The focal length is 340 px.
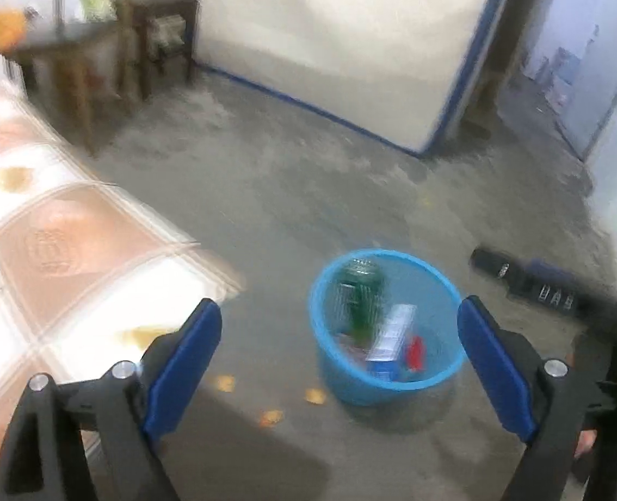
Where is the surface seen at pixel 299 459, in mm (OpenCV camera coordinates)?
(-25, 366, 499)

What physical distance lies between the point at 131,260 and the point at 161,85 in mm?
1587

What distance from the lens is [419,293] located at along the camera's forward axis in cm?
56.3

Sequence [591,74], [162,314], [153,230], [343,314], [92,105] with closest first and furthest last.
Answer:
1. [162,314]
2. [153,230]
3. [343,314]
4. [92,105]
5. [591,74]

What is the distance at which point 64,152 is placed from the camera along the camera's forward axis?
222 mm

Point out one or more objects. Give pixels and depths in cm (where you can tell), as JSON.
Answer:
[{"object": "blue-and-white toothpaste box", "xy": [392, 337], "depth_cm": 48.0}, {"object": "green bottle", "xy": [359, 296], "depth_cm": 50.9}, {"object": "patterned cloth", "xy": [14, 258]}, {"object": "blue mesh basket", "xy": [340, 378]}, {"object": "red wrapper", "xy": [415, 352], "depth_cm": 53.6}]

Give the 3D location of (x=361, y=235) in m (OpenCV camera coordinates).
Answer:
(0.141, -0.041, 0.895)

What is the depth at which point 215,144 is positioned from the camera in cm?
109.6

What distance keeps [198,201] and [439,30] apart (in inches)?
39.26

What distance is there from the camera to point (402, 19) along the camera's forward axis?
3.177 ft

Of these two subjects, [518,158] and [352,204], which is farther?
[518,158]

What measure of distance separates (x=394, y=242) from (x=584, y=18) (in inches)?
120.21

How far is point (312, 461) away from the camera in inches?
19.73

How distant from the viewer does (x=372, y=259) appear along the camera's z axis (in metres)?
0.551

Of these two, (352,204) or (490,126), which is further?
(490,126)

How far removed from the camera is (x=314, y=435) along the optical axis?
1.753 ft

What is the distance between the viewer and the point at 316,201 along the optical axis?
96.5cm

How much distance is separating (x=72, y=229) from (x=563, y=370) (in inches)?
8.92
